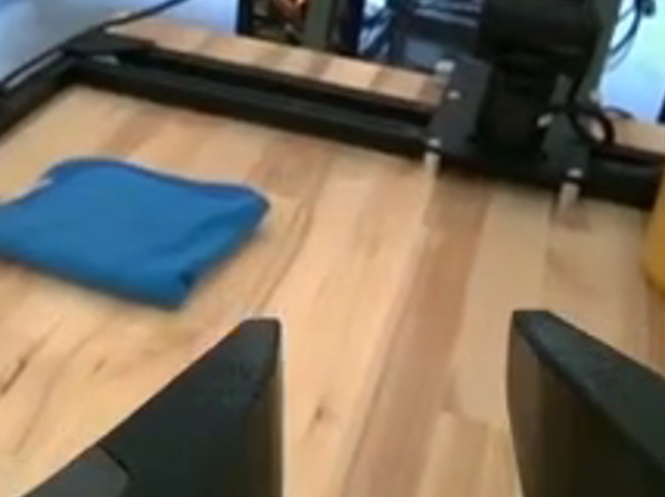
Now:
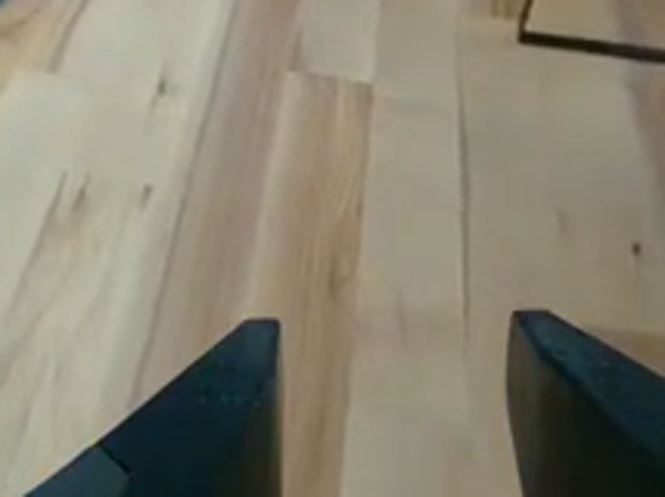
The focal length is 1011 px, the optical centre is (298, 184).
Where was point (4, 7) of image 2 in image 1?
[181, 316]
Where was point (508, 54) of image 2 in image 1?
hidden
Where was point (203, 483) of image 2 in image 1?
on the gripper
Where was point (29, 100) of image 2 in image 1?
hidden
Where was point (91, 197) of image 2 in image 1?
out of view
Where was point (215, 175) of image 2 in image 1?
out of view
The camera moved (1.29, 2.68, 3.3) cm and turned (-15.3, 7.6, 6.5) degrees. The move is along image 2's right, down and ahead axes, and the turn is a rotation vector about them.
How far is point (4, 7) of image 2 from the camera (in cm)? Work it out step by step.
In image 1: (181, 316)
Lens distortion: small
Corrected for the turn = (181, 316) rotated by (15.3, -7.6, -6.5) degrees = (42, 65)
Shift in y = 65 − 7 = 58 px
Pixels from centre = 65 − 184 = -119 px
Depth = (focal length × move down − pixels from centre × move ahead) / shift = (1011 × 2.68 − (-119) × 3.3) / 58 = (2709.48 − (-392.7)) / 58 = 3102.18 / 58 = 53.5 cm
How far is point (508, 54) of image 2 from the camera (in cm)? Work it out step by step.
In image 1: hidden, so can't triangulate
Depth by eye ≈ 55.0 cm
